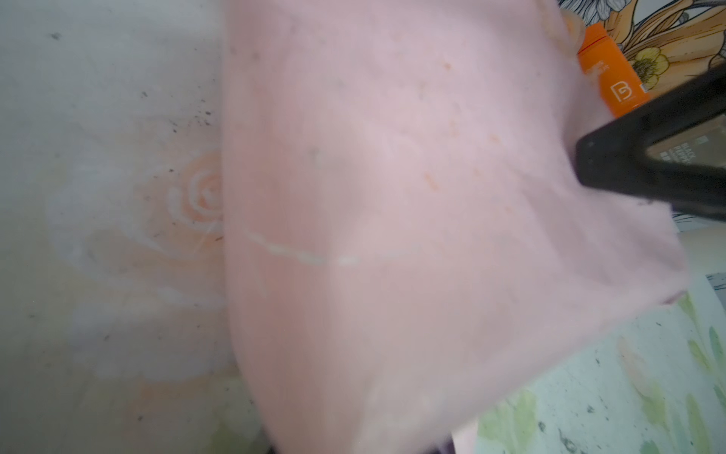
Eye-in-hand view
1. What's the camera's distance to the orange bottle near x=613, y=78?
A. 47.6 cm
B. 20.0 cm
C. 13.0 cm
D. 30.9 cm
D. 30.9 cm
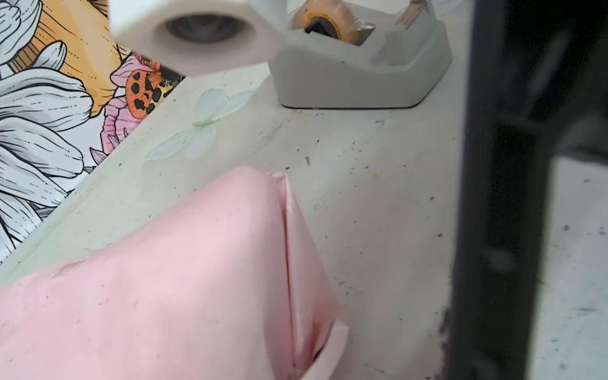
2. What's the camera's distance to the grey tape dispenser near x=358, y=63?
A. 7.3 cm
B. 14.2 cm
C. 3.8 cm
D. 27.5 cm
D. 27.5 cm
